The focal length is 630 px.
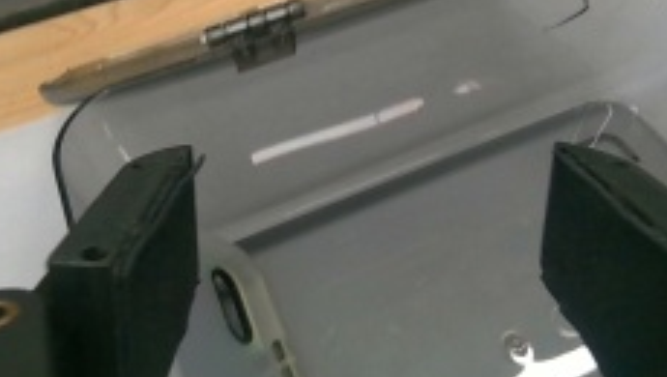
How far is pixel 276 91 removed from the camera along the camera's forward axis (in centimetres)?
19.8

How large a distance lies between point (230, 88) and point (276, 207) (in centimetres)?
8.2

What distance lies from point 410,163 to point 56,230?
0.15 m

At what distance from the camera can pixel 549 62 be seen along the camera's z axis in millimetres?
262

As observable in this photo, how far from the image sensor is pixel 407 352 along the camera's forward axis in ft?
0.74

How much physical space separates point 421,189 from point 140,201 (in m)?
0.19

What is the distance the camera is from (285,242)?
251 mm

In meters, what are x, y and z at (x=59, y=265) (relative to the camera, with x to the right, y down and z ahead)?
(-0.031, 0.009, 0.069)

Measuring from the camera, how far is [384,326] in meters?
0.23

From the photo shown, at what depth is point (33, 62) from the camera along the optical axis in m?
0.34

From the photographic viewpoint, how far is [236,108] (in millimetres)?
195

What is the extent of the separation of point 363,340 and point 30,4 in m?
1.34

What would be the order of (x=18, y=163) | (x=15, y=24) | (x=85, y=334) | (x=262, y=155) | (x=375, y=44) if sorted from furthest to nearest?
1. (x=15, y=24)
2. (x=18, y=163)
3. (x=262, y=155)
4. (x=375, y=44)
5. (x=85, y=334)

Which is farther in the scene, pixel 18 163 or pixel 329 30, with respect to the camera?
pixel 18 163

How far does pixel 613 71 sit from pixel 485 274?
122 millimetres

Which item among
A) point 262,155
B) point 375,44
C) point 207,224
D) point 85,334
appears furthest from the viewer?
point 207,224

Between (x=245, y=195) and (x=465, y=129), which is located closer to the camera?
(x=245, y=195)

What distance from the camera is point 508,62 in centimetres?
24.8

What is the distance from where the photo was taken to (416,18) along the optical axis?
203mm

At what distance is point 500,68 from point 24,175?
0.678 feet

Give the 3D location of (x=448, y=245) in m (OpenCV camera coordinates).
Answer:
(0.044, 0.022, 0.249)

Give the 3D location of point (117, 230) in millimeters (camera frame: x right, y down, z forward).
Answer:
(-26, 5, 76)

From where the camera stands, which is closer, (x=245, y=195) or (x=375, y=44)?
(x=375, y=44)
